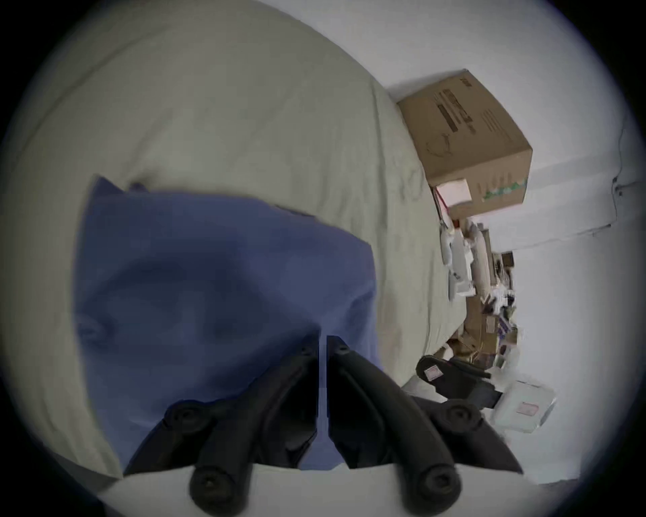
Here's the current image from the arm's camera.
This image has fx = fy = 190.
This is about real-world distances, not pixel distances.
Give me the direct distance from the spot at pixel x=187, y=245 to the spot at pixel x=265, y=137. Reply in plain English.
Looks like 13.2 centimeters.
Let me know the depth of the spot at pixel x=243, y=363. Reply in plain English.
Somewhere near 10.5 centimeters.
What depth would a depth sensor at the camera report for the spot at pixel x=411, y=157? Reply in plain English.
The depth is 54.8 centimeters.
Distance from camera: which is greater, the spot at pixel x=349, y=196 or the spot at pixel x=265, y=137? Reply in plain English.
Probably the spot at pixel x=349, y=196.
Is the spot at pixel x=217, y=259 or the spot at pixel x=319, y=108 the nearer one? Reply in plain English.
The spot at pixel x=217, y=259, I think.
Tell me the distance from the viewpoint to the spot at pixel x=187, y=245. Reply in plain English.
Around 9.6 centimeters.
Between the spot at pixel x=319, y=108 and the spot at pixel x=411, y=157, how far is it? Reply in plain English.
Close to 45.2 centimeters.
